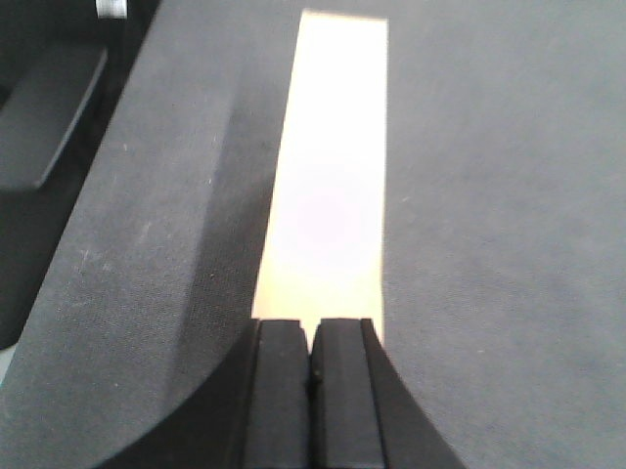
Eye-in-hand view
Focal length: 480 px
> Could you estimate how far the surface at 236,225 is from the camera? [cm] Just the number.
38.2
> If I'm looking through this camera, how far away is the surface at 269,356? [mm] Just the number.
97
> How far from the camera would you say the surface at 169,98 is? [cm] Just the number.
44.4
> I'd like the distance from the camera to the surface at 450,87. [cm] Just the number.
50.0
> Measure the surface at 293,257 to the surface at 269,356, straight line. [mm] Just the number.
112
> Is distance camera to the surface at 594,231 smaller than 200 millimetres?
no
